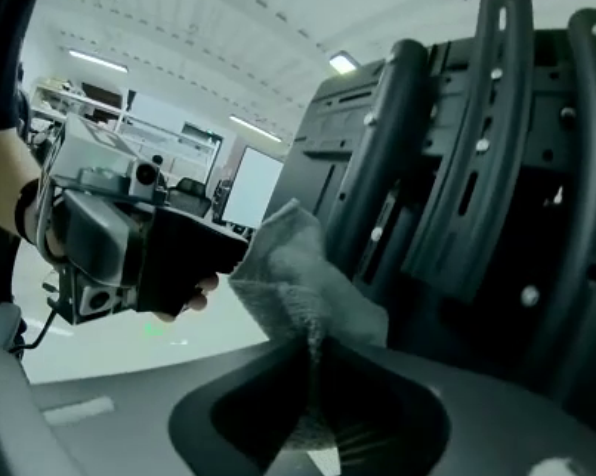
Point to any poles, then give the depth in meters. x=493, y=142, 0.150 m
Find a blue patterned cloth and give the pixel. I can't find the blue patterned cloth in this picture.
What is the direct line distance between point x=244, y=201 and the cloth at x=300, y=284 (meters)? about 2.574 m
